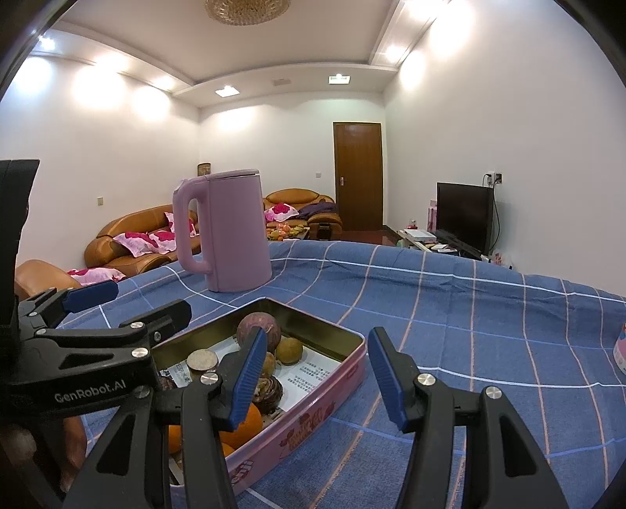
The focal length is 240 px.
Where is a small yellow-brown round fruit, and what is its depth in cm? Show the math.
Location: (290, 349)
Edge pixels: (276, 351), (303, 351)
Size in the image = 303 − 276 = 27 px
Physical size ≈ 2.8 cm
Depth = focal length × physical size ÷ size in the image = 240 × 2.8 ÷ 27 = 24.9 cm
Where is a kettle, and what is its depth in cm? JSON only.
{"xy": [235, 262], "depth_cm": 40.7}
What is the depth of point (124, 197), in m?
2.185
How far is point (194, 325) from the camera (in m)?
0.301
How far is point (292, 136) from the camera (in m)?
3.832
